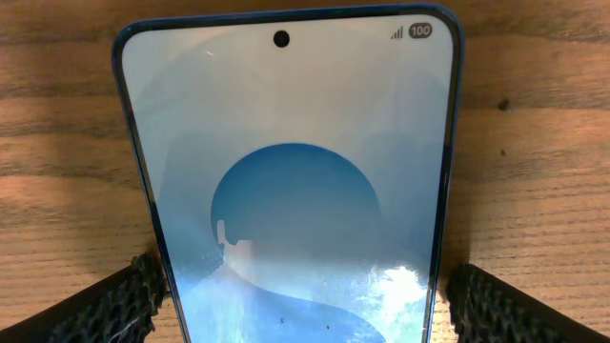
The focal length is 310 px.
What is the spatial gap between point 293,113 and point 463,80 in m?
0.042

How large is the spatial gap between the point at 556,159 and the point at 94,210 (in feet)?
0.422

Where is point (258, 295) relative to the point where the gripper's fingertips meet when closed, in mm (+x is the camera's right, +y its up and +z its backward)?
(-14, -5, 0)

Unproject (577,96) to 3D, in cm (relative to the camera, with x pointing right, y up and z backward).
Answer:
(6.7, 1.9, -7.6)

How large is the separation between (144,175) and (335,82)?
0.056 metres

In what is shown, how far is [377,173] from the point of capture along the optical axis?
0.267 ft

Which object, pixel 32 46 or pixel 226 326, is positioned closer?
pixel 32 46

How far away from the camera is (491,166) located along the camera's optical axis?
8.3 centimetres

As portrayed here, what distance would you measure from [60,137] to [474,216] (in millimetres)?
115

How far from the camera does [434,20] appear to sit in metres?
0.069

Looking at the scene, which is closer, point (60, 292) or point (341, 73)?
point (341, 73)

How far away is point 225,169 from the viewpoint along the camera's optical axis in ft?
0.268

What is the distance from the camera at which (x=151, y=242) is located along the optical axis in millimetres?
92

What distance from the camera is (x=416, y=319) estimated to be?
9.8 cm

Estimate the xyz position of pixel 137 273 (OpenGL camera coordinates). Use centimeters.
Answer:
(-4.9, -2.9, -8.9)

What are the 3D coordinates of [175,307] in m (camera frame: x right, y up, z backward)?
(-0.043, -0.044, -0.100)

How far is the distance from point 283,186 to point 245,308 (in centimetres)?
4.4

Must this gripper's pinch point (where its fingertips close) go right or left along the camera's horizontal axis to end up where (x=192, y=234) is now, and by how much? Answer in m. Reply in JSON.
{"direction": "left", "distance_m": 0.032}

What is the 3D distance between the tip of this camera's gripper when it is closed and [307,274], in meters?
0.004

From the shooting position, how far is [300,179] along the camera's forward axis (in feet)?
0.269

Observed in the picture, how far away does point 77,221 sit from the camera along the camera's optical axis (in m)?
0.090

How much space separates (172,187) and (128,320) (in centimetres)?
3.9

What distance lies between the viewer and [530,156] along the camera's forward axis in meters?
0.082

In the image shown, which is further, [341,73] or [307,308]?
[307,308]
